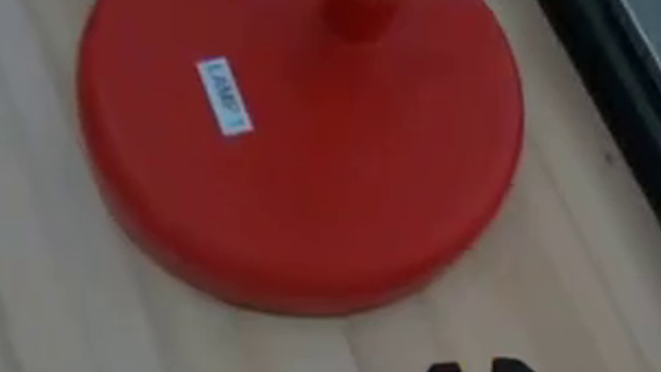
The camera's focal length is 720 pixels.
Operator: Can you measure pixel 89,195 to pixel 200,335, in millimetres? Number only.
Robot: 57
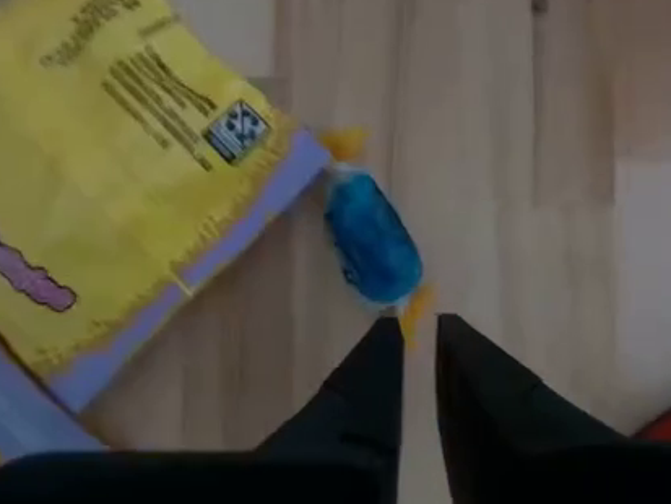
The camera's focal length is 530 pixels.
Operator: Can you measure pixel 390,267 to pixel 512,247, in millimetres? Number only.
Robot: 40
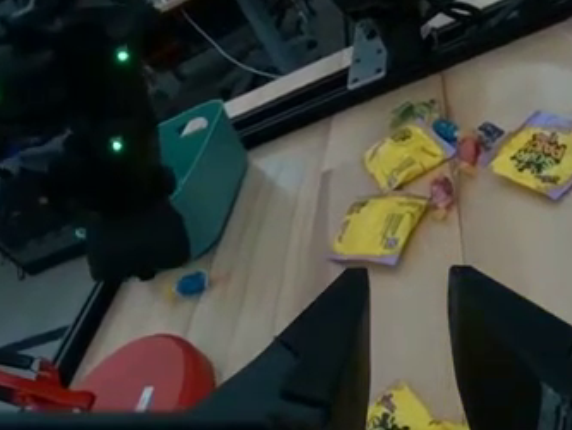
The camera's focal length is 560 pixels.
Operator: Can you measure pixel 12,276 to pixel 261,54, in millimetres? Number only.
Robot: 1831
